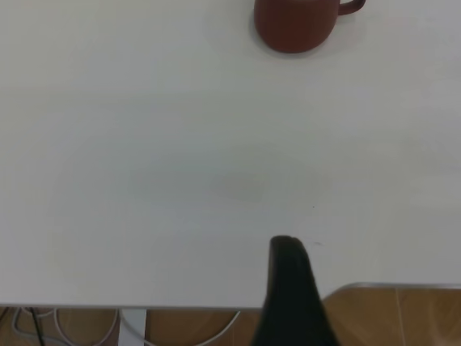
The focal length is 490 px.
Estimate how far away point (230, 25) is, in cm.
59.3
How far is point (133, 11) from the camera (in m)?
0.606
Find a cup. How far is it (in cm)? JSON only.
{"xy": [298, 6], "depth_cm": 49.9}
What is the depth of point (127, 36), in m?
0.588
